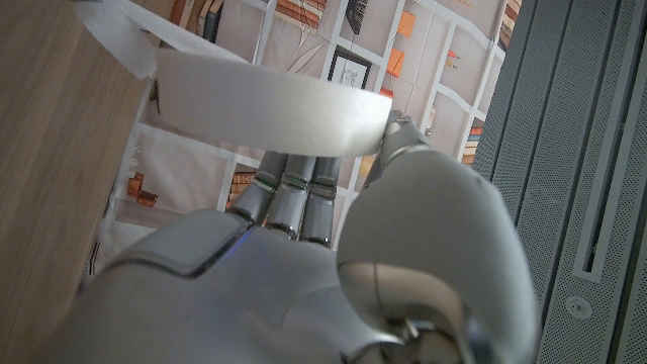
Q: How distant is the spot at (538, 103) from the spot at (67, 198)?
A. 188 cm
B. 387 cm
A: A
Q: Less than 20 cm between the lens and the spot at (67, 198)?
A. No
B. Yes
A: A
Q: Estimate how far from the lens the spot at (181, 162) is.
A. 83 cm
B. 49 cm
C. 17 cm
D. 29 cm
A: B
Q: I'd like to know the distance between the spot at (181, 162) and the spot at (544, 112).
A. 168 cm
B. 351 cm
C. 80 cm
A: A
